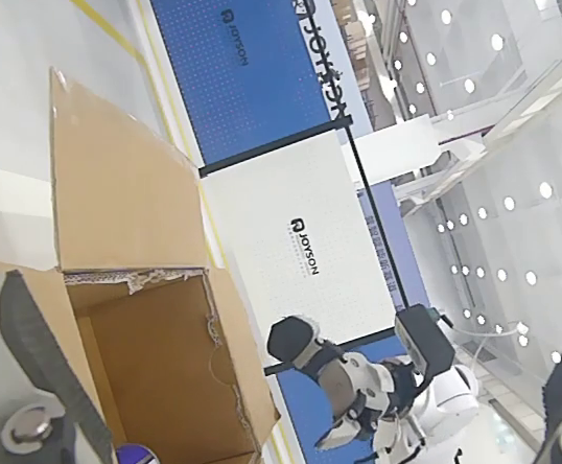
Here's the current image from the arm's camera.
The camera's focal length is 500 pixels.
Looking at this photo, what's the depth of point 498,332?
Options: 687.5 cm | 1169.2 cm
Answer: 687.5 cm
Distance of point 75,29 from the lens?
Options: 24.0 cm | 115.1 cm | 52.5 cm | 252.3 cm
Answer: 252.3 cm
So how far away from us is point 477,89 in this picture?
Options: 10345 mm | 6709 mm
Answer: 6709 mm
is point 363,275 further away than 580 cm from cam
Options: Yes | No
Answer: No
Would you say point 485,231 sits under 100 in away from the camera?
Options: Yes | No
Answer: No
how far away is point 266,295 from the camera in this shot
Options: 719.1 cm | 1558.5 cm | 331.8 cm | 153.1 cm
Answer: 331.8 cm
